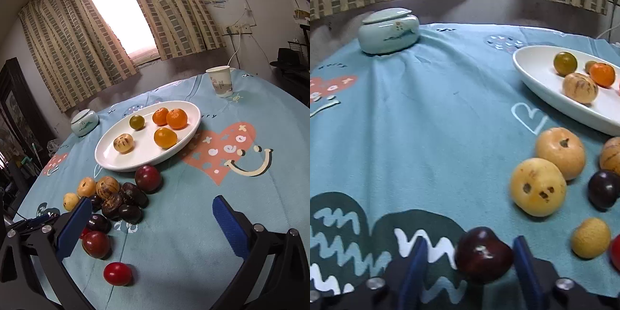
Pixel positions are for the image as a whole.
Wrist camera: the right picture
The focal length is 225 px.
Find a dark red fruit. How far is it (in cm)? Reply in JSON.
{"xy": [484, 261], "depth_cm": 10.6}
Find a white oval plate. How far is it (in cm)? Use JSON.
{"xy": [542, 61], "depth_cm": 30.8}
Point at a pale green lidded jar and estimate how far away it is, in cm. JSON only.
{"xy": [389, 31], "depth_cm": 34.4}
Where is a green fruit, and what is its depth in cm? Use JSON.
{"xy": [565, 62], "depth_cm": 27.6}
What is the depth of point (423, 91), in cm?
25.8
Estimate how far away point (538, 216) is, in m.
0.142
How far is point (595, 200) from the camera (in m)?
0.151
